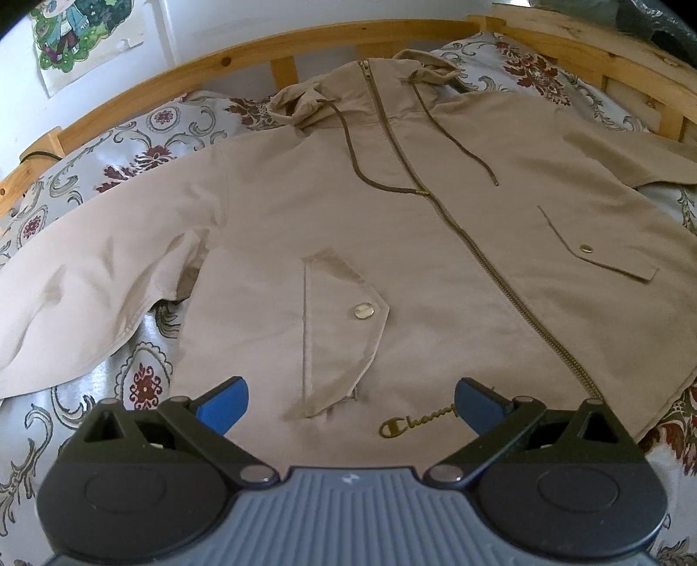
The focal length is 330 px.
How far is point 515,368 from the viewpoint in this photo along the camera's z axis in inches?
7.58

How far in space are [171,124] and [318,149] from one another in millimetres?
270

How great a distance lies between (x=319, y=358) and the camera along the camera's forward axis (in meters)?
0.221

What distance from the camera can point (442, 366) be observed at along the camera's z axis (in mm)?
206

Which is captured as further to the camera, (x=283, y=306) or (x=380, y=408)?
(x=283, y=306)

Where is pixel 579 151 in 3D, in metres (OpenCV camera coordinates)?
(0.318, -0.212, 0.332)

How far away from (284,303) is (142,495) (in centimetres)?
21.6

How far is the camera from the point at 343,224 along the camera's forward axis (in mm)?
321

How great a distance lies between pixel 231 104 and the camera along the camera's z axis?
18.97 inches

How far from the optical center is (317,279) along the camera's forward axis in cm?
27.4

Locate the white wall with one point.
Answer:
[152, 23]

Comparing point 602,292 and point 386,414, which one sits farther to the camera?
point 602,292

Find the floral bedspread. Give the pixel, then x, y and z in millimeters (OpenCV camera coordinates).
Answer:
(143, 383), at (-167, 65, 215)

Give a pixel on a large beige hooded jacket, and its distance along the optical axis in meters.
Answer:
(392,243), 0.298 meters

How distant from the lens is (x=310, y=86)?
0.414 metres

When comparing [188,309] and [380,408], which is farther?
[188,309]

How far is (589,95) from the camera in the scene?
1.300ft

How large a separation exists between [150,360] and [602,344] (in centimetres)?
35.8

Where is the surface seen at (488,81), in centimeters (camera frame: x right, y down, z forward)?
(23.5, -37.9, 42.1)

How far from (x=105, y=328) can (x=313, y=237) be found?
8.84 inches
